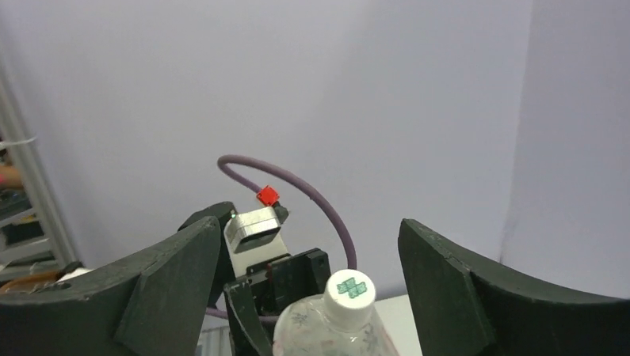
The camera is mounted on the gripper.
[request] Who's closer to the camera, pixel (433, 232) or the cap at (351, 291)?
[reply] pixel (433, 232)
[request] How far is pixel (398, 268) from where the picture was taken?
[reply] 892 mm
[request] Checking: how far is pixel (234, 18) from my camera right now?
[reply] 611 mm
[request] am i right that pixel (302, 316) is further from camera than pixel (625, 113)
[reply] no
